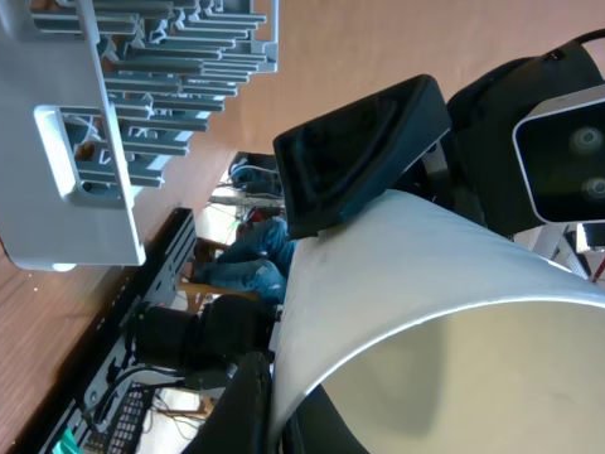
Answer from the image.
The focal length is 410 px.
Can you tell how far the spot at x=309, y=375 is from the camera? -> Depth: 6.1cm.
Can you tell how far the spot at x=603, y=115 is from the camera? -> Depth: 14.1cm.
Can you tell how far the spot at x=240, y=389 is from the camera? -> Depth: 7.2cm.
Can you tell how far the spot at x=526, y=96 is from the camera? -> Depth: 20.3cm.
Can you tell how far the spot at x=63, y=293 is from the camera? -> Depth: 33.5cm.
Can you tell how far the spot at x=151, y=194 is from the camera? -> Depth: 49.3cm.
